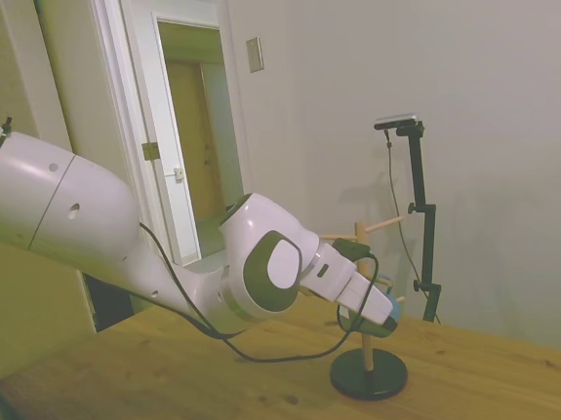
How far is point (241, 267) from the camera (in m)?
0.48
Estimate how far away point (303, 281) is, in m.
0.56
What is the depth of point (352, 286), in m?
0.53
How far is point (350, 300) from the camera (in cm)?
52.3
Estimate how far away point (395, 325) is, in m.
0.65
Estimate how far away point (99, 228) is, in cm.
38.1
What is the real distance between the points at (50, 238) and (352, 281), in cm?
36.7
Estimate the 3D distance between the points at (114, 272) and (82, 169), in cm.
12.3
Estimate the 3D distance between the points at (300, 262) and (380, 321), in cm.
14.2
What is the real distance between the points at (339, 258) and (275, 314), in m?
0.13
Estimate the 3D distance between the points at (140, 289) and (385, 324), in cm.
39.4
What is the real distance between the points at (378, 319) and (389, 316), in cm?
12.1
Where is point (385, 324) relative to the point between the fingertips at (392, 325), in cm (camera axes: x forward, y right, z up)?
-2.2, -1.8, 0.7
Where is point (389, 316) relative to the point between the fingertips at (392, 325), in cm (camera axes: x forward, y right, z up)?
-2.2, -1.2, 2.2
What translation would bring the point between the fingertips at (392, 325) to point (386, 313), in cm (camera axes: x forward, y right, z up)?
-12.8, -4.8, 4.8
